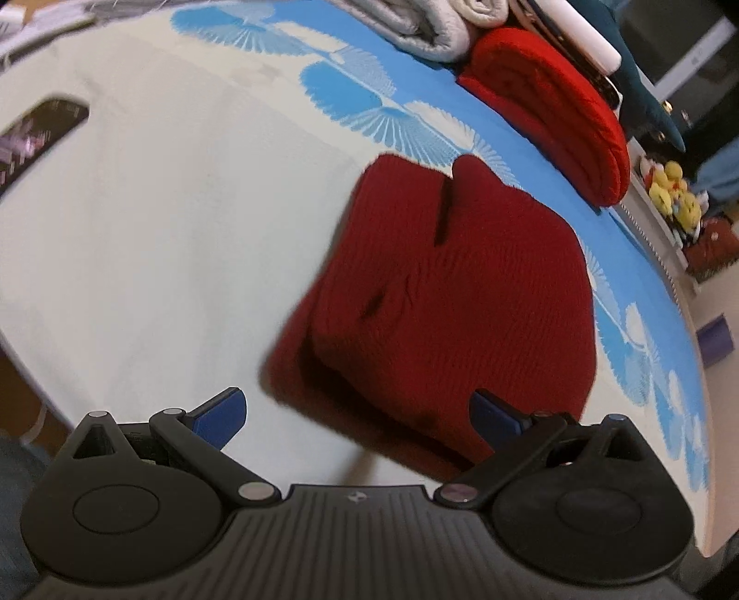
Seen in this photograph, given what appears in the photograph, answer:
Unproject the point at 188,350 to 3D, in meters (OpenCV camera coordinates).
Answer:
(-0.098, 0.023, 0.179)

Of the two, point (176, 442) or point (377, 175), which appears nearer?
point (176, 442)

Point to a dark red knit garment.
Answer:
(462,300)

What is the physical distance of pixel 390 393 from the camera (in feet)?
0.59

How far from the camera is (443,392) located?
0.19 metres

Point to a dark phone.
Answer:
(37, 134)

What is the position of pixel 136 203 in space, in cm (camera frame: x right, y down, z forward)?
(-15.8, -7.6, 19.9)

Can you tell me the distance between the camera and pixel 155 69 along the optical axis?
0.26 metres

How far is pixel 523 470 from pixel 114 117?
0.37 m

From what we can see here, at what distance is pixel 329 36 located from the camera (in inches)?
18.88

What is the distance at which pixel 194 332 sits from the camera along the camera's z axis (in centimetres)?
18.5

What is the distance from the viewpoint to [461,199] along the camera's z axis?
286mm

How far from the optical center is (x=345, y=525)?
0.05 m

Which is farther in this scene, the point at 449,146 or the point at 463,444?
the point at 449,146

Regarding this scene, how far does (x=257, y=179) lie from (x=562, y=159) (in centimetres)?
78.2

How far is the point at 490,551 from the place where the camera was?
4.3cm

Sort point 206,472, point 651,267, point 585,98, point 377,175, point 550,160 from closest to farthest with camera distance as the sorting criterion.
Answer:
point 206,472, point 377,175, point 585,98, point 550,160, point 651,267

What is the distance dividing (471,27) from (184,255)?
32.62 inches

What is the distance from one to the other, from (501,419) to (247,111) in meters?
0.34
